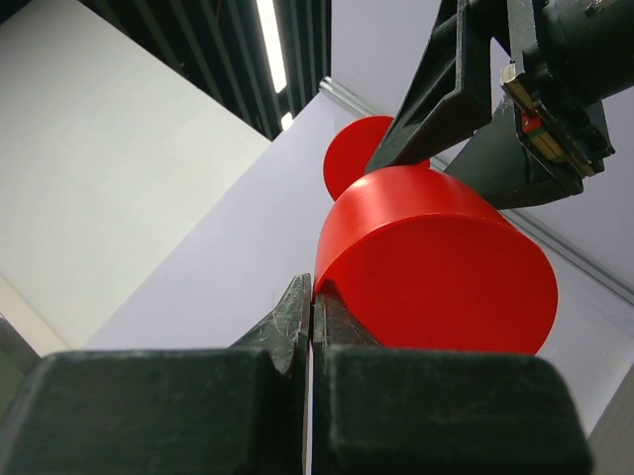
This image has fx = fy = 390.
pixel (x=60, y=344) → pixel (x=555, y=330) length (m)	1.23
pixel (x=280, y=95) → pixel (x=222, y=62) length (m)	0.77
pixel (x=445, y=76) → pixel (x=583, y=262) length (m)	0.85
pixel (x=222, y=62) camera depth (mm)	2538
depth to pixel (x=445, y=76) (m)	0.18
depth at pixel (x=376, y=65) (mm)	848
